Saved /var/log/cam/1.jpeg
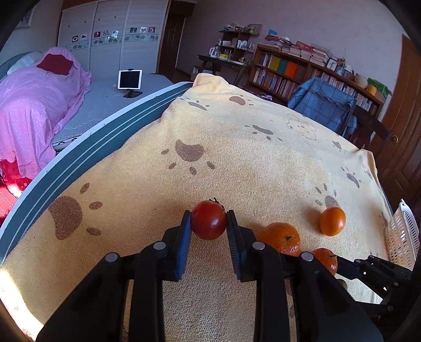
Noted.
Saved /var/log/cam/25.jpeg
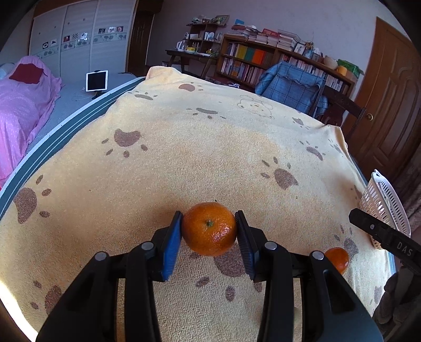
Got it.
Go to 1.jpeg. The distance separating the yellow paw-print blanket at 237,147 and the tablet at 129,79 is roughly 130.3 centimeters.
